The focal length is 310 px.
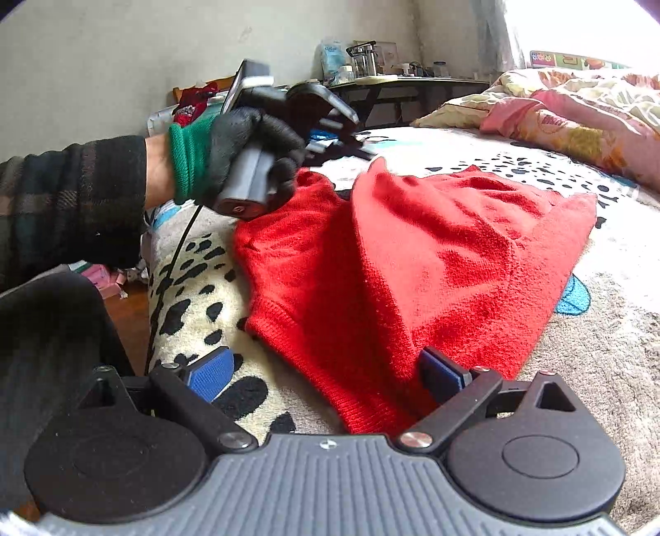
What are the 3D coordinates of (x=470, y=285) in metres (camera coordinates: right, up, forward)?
(0.091, -0.004, 0.181)

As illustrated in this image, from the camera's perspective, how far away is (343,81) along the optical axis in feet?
4.76

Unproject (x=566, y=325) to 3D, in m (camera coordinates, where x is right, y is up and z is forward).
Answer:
(0.157, -0.030, 0.156)

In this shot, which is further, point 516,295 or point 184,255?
point 184,255

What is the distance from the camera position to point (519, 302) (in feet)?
0.53

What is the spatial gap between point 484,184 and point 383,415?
0.34m

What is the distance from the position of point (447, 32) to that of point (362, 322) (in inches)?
91.22

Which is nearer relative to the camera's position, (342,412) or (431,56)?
(342,412)

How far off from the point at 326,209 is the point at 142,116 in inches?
65.88

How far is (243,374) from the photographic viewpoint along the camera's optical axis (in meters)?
0.18

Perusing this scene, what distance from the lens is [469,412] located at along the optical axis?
66mm

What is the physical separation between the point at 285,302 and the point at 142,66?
6.085 ft

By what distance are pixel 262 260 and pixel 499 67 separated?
1.78m

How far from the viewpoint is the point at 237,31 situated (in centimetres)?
131.8

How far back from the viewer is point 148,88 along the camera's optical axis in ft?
4.15

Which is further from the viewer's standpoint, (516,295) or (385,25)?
(385,25)

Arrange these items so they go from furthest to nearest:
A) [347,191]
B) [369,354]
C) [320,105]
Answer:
[347,191] → [320,105] → [369,354]

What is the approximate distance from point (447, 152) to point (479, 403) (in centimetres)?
61.0

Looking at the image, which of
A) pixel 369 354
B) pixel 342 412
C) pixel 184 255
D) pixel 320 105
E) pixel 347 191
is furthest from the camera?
pixel 347 191

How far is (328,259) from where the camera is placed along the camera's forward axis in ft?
0.81

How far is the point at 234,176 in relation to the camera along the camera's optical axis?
232mm

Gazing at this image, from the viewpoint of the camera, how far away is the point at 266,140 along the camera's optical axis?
246 millimetres

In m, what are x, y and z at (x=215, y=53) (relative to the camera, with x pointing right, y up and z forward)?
(-0.648, 1.310, 1.340)
